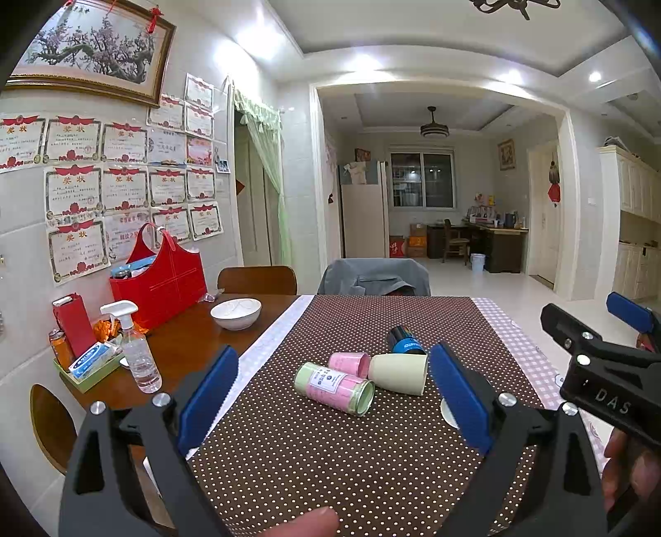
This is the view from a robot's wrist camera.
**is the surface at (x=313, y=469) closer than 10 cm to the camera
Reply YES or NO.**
NO

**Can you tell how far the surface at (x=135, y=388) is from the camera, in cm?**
42.6 cm

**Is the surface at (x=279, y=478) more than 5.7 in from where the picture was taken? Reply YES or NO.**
YES

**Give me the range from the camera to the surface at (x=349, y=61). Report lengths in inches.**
70.7 in

